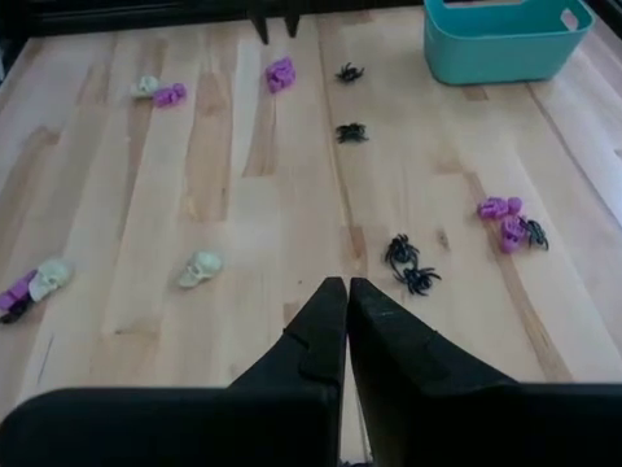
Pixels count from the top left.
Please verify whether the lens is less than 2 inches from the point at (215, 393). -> yes
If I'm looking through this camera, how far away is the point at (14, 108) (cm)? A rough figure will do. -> About 46 centimetres.
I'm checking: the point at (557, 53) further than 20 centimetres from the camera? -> yes
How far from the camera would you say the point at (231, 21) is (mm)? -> Depth: 544 millimetres.
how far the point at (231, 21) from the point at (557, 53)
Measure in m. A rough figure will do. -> Just about 0.38 metres.
